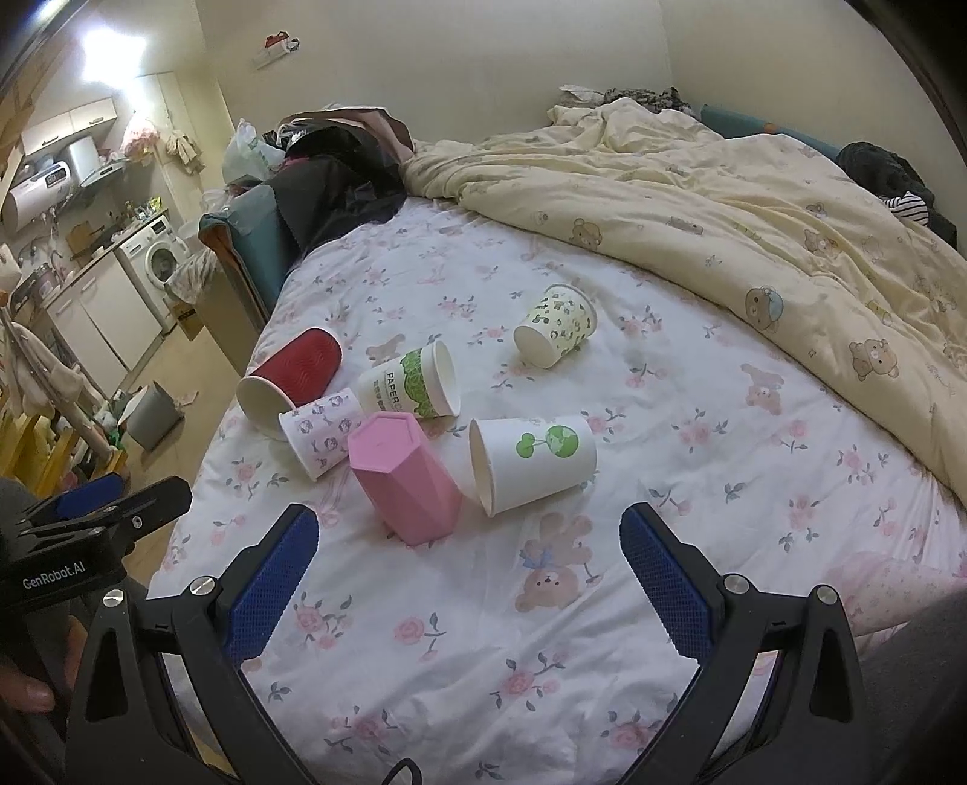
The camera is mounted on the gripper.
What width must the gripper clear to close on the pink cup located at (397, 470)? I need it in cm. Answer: Maybe 5.4 cm.
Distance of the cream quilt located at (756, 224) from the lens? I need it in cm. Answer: I'd say 40.9 cm.
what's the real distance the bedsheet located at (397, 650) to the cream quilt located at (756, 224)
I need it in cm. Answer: Roughly 70.7 cm in a straight line.
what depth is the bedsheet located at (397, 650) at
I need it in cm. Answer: It's roughly 20.8 cm from the lens.
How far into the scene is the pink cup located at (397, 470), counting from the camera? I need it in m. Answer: Roughly 0.218 m from the viewpoint.
